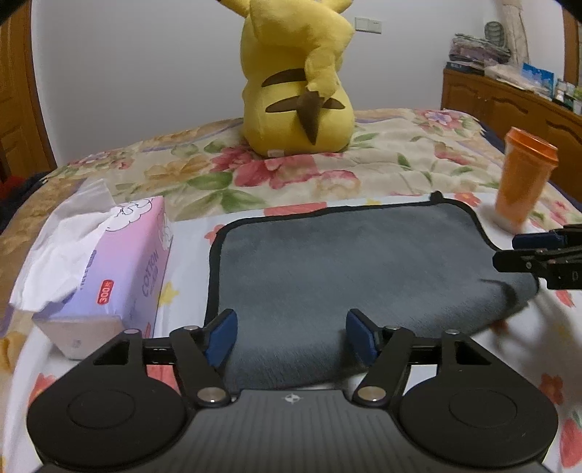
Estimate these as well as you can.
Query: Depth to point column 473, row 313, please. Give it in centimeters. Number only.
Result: 17.4
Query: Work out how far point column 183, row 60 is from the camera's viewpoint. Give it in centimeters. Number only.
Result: 106.5
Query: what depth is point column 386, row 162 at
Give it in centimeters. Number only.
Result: 49.1
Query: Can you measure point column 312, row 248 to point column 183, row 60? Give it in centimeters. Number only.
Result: 141.9
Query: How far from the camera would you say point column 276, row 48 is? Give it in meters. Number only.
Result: 0.398
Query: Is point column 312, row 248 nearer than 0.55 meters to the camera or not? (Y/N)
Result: Y
